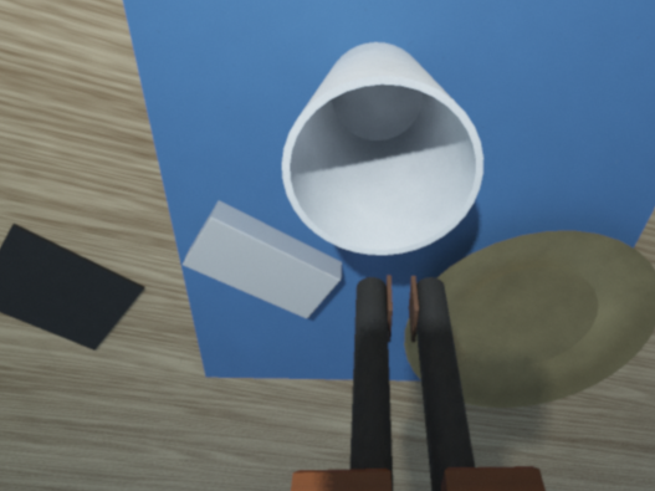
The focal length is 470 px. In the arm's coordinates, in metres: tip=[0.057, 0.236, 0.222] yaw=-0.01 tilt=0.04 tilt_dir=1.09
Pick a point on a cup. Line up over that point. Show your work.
Cup: pixel (382, 156)
Going straight down, the gripper lands at: (382, 111)
Gap right in the image: about -0.001 m
Gap up in the image: about -0.020 m
Image right, in the arm's axes = (cos(yaw), sin(yaw)) = (cos(-0.01), sin(-0.01)) = (1.000, -0.010)
Image up, in the arm's axes = (-sin(yaw), cos(yaw)) = (0.010, 1.000)
Move = gap right * image right + gap up * image up = -0.001 * (1.000, -0.010) + (-0.020) * (0.010, 1.000) = (-0.001, -0.020) m
Goal = tip + move = (0.057, 0.236) + (-0.001, -0.020) = (0.056, 0.216) m
Distance to move = sqrt((-0.001)^2 + (-0.020)^2) = 0.02002 m
Already lined up (within 0.02 m)? 0.02002 >= 0.02, so no
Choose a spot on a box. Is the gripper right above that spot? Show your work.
Box: pixel (262, 261)
Going straight down, the gripper lands at: (382, 111)
Gap right in the image: about -0.079 m
Gap up in the image: about -0.100 m
Image right, in the arm's axes = (cos(yaw), sin(yaw)) = (cos(-0.01), sin(-0.01)) = (1.000, -0.010)
Image up, in the arm's axes = (-sin(yaw), cos(yaw)) = (0.010, 1.000)
Move = gap right * image right + gap up * image up = -0.079 * (1.000, -0.010) + (-0.100) * (0.010, 1.000) = (-0.080, -0.099) m
Goal = tip + move = (0.057, 0.236) + (-0.080, -0.099) = (-0.023, 0.137) m
Distance to move = sqrt((-0.080)^2 + (-0.099)^2) = 0.127 m
Lined up (within 0.02 m)? 0.127 >= 0.02, so no
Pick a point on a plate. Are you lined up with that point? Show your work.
Plate: pixel (546, 316)
Going straight down, the gripper lands at: (382, 111)
Gap right in the image: about 0.142 m
Gap up in the image: about -0.175 m
Image right, in the arm's axes = (cos(yaw), sin(yaw)) = (cos(-0.01), sin(-0.01)) = (1.000, -0.010)
Image up, in the arm's axes = (-sin(yaw), cos(yaw)) = (0.010, 1.000)
Move = gap right * image right + gap up * image up = 0.142 * (1.000, -0.010) + (-0.175) * (0.010, 1.000) = (0.140, -0.176) m
Goal = tip + move = (0.057, 0.236) + (0.140, -0.176) = (0.197, 0.060) m
Distance to move = sqrt(0.140^2 + (-0.176)^2) = 0.225 m
Lined up (within 0.02 m)? 0.225 >= 0.02, so no
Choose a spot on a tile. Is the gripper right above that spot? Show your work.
Tile: pixel (59, 289)
Going straight down, the gripper lands at: (382, 111)
Gap right in the image: about -0.237 m
Gap up in the image: about -0.142 m
Image right, in the arm's axes = (cos(yaw), sin(yaw)) = (cos(-0.01), sin(-0.01)) = (1.000, -0.010)
Image up, in the arm's axes = (-sin(yaw), cos(yaw)) = (0.010, 1.000)
Move = gap right * image right + gap up * image up = -0.237 * (1.000, -0.010) + (-0.142) * (0.010, 1.000) = (-0.238, -0.140) m
Goal = tip + move = (0.057, 0.236) + (-0.238, -0.140) = (-0.181, 0.096) m
Distance to move = sqrt((-0.238)^2 + (-0.140)^2) = 0.276 m
Lined up (within 0.02 m)? 0.276 >= 0.02, so no
